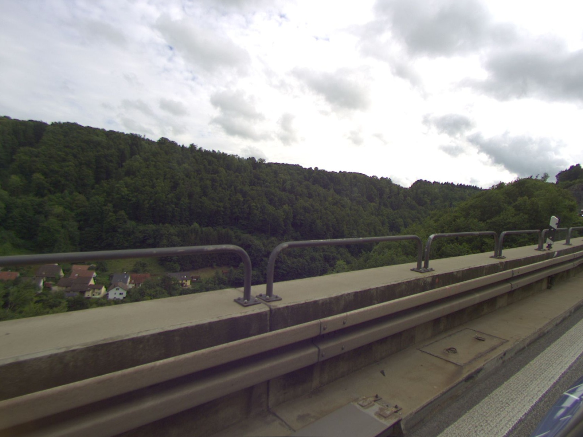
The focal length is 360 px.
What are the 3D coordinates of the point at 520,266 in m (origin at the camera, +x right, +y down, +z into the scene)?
(3.34, 0.67, 5.34)

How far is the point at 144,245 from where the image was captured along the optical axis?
6.59 ft

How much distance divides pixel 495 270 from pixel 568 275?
4.37m

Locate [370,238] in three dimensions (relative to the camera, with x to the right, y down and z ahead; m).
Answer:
(0.75, 0.19, 3.42)

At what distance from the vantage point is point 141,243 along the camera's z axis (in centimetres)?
196

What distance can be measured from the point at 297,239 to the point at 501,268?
3.94m

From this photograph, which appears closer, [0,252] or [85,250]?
[0,252]

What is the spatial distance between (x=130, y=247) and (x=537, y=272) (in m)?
6.49

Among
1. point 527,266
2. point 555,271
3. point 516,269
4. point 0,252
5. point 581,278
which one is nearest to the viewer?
point 0,252

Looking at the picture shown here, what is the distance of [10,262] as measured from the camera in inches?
63.9

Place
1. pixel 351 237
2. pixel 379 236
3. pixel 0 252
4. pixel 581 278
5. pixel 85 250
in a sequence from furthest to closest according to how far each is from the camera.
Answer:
pixel 581 278 → pixel 379 236 → pixel 351 237 → pixel 85 250 → pixel 0 252

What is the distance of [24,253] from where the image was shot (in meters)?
1.65

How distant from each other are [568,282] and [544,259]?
86.2 inches

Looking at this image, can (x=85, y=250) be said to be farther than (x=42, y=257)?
Yes

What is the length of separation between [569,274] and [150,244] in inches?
371

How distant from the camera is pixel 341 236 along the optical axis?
10.3 ft

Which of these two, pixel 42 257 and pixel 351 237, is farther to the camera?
pixel 351 237

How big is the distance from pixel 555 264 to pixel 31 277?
58.2 feet

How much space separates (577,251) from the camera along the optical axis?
28.1ft

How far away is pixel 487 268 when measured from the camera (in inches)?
199

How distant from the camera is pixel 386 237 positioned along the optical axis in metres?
3.53

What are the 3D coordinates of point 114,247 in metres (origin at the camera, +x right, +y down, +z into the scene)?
(-0.93, 0.15, 1.89)

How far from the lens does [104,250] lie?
6.15 ft
